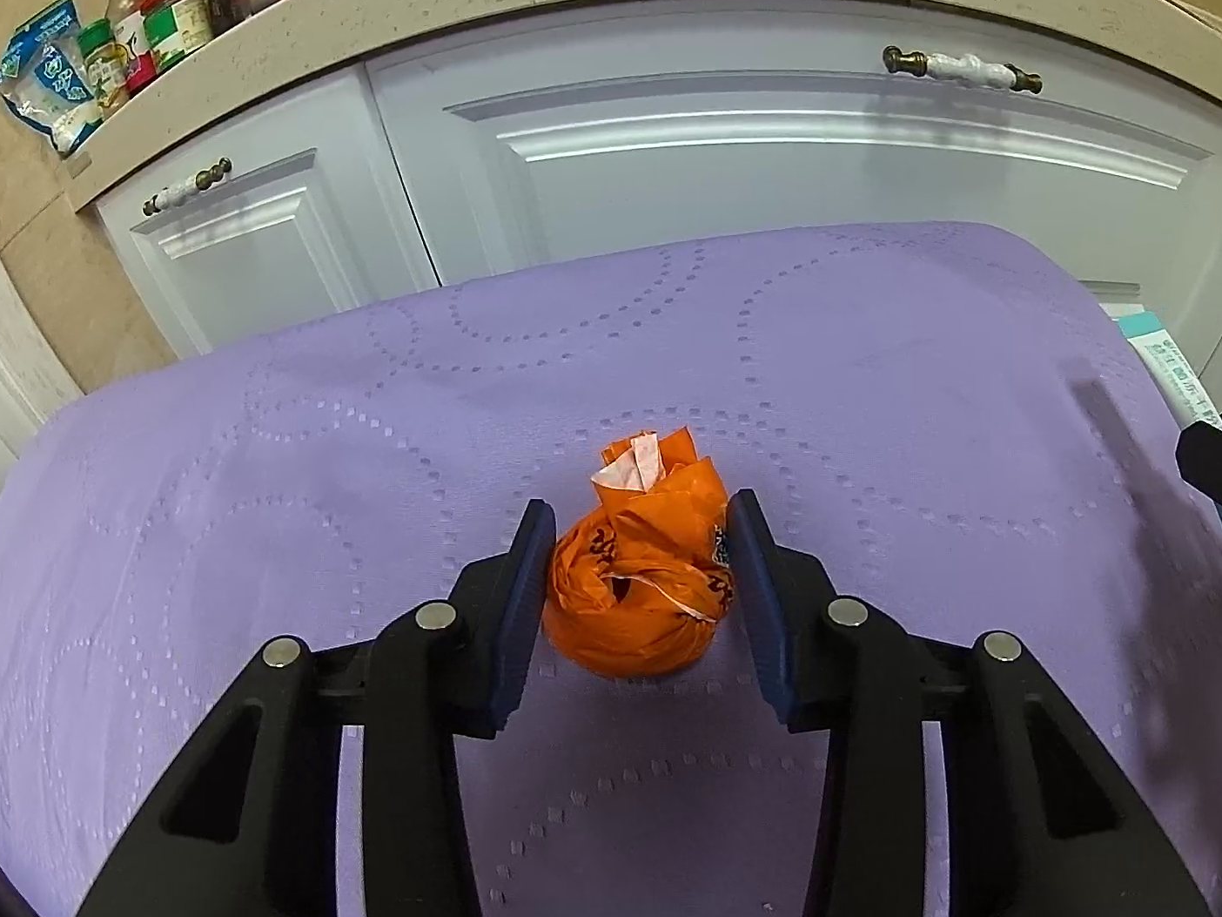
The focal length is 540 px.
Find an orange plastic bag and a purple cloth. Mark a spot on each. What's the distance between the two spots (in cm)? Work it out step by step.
Orange plastic bag: pixel (639, 595), depth ~ 9.7 cm
Purple cloth: pixel (934, 414), depth ~ 15.8 cm
Offset in the image plane ~ 10.2 cm
Depth offset = 15.8 - 9.7 = 6.1 cm
Distance = sqrt(offset in the image plane**2 + depth offset**2) = sqrt(10.2**2 + 6.1**2) = 11.9 cm
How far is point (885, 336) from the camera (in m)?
0.186
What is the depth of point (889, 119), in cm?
29.8
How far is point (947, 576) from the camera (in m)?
0.120
